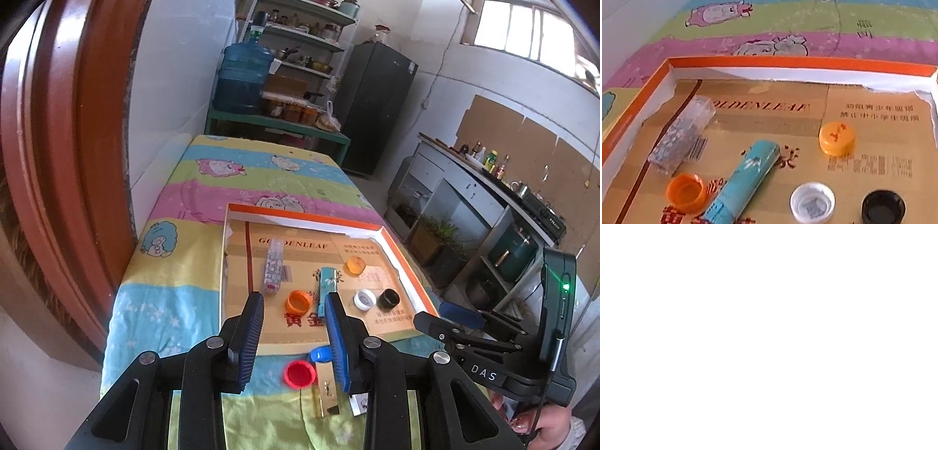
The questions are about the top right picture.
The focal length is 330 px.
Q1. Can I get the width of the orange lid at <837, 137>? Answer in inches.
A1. 1.2 in

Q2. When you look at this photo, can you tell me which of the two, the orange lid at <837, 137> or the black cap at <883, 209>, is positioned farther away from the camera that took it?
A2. The orange lid

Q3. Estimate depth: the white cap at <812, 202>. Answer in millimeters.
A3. 234 mm

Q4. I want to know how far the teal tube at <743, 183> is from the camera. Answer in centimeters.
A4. 24.1 cm

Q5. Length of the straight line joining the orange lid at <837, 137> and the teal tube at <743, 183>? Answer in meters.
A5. 0.082 m

